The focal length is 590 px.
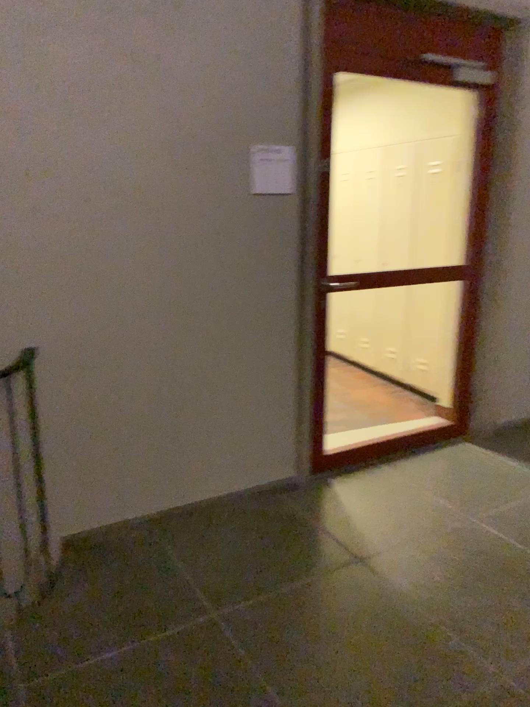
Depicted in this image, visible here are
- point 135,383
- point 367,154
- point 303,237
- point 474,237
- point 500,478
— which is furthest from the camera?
point 367,154

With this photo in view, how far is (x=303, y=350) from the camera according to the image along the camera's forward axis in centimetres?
293

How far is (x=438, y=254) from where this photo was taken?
4.14 meters

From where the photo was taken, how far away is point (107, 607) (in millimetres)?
2170

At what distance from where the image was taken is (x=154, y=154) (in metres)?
2.39

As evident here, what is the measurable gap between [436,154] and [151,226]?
247 cm

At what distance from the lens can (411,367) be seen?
459cm

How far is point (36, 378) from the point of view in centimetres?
235

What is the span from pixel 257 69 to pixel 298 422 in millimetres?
1668

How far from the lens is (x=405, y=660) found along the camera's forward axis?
193 cm

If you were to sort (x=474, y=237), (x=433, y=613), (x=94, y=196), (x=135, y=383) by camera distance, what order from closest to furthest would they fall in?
(x=433, y=613) → (x=94, y=196) → (x=135, y=383) → (x=474, y=237)

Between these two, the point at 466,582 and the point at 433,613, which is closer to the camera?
the point at 433,613

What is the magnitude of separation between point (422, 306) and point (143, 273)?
2.58 metres

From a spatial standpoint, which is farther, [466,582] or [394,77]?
[394,77]

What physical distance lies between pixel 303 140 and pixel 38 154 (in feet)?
3.79

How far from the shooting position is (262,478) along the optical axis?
3.00 metres

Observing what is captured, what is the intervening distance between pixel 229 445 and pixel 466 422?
1720 millimetres

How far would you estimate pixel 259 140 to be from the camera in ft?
8.54

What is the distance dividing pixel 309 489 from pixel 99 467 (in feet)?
3.60

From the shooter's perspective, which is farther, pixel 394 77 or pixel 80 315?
pixel 394 77

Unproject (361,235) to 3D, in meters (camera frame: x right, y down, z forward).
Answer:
(0.82, -0.93, 4.94)

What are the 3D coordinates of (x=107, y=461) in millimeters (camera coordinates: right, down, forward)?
(-684, 506, 2580)

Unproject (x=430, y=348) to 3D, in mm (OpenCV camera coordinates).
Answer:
(1234, 17, 4359)
